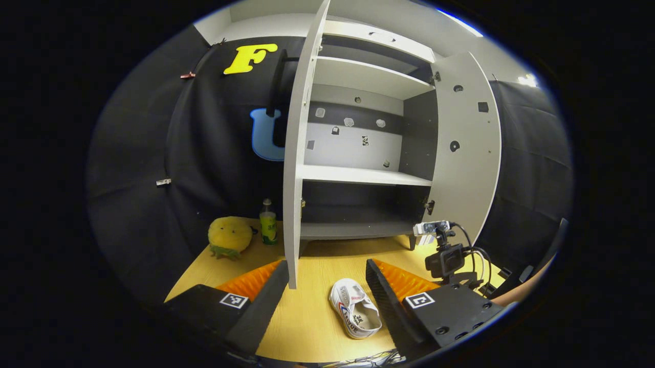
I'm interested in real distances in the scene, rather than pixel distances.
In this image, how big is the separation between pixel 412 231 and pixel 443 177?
0.249m

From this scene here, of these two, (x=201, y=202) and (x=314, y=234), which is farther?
(x=201, y=202)

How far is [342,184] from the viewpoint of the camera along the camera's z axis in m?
0.722

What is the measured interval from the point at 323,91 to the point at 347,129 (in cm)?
22.6

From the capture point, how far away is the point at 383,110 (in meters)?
0.668

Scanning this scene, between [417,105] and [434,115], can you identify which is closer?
[434,115]

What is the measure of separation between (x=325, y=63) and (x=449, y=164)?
0.556 meters

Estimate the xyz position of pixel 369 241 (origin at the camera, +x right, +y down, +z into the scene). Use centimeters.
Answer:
(18.1, 27.0, 64.4)

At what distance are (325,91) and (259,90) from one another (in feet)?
1.152

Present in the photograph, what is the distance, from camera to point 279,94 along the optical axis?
2.182ft

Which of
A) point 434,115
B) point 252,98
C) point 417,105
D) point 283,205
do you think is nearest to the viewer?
point 283,205

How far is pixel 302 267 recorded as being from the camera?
471 millimetres

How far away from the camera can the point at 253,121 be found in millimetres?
685

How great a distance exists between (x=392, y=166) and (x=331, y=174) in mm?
404

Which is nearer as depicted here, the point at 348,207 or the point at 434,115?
the point at 434,115

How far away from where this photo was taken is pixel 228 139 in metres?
0.679

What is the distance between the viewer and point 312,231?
1.619 ft

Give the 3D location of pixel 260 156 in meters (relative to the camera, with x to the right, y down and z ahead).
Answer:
(-0.316, -0.161, 0.726)

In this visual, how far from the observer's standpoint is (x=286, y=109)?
692 mm

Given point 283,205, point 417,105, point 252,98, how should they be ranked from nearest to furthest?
point 283,205 < point 417,105 < point 252,98

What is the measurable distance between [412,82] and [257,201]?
0.943 m

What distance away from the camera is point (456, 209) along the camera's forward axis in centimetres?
36.8

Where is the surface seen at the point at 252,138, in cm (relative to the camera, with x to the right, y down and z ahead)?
(-35.7, -26.0, 69.8)
